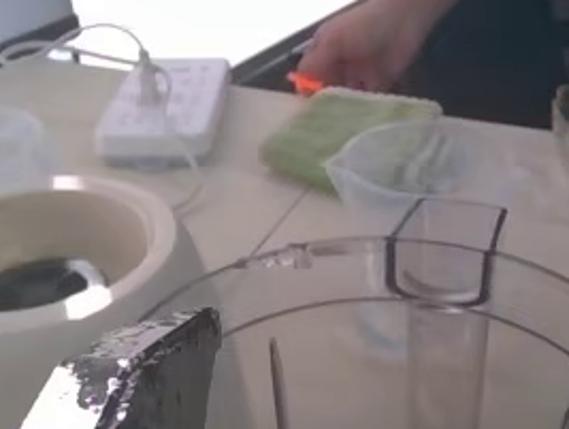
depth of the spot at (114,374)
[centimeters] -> 7.8 centimeters.
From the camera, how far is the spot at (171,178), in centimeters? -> 67.9 centimeters.
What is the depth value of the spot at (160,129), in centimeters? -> 69.3 centimeters.
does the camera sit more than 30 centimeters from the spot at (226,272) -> No.
